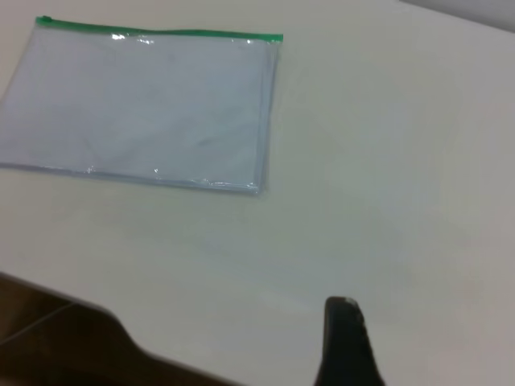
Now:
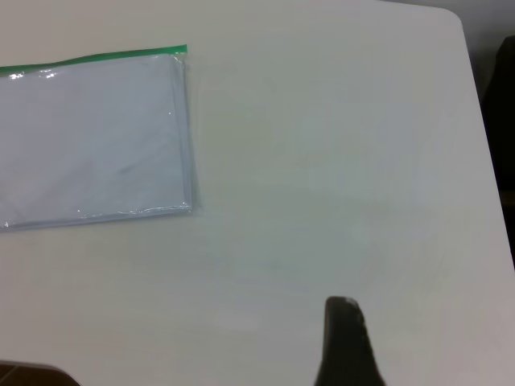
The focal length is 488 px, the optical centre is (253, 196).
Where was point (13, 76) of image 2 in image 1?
[114, 36]
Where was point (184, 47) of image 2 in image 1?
[281, 36]
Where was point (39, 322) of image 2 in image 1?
[101, 264]
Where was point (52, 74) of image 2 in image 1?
[152, 41]
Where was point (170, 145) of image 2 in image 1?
[249, 126]
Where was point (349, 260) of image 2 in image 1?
[403, 272]
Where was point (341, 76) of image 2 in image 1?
[431, 91]
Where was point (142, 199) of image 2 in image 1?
[214, 172]
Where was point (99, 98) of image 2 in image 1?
[192, 71]
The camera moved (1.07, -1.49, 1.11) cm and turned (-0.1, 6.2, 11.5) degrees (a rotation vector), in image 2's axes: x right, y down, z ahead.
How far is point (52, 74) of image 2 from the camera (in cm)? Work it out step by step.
Match in image 1: (152, 41)
Lens distortion: small
Corrected for the turn = (152, 41) rotated by (0.1, -6.2, -11.5) degrees = (65, 64)
Shift in x = 65 − 52 = 13 px
Pixels from centre = 65 − 253 = -188 px
Depth = (focal length × move right − pixels from centre × move ahead) ÷ shift = (488 × 1.07 − (-188) × 1.11) ÷ 13 = (522.16 − (-208.68)) ÷ 13 = 730.84 ÷ 13 = 56.2 cm
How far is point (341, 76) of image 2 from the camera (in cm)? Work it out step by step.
Match in image 1: (431, 91)
Lens distortion: small
Corrected for the turn = (431, 91) rotated by (0.1, -6.2, -11.5) degrees = (350, 66)
Shift in y = 66 − 76 = -10 px
Pixels from centre = 66 − 196 = -130 px
Depth = (focal length × move down − pixels from centre × move ahead) ÷ shift = (488 × (-1.49) − (-130) × 1.11) ÷ (-10) = (-727.12 − (-144.3)) ÷ (-10) = -582.82 ÷ (-10) = 58.3 cm
